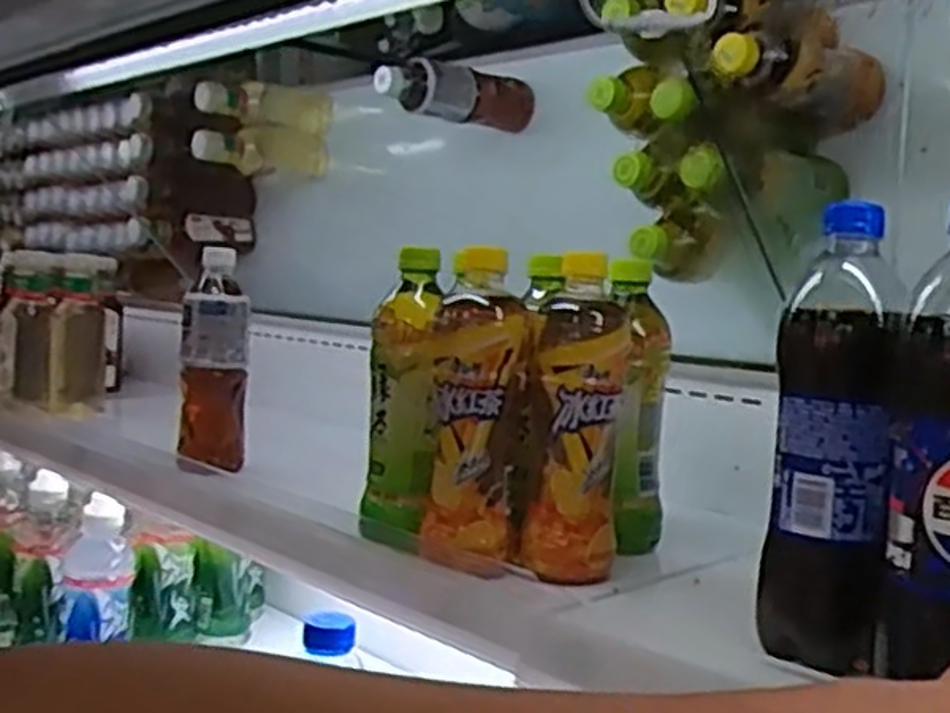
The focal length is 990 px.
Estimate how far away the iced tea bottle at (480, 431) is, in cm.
66.8
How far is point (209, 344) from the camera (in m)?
0.931
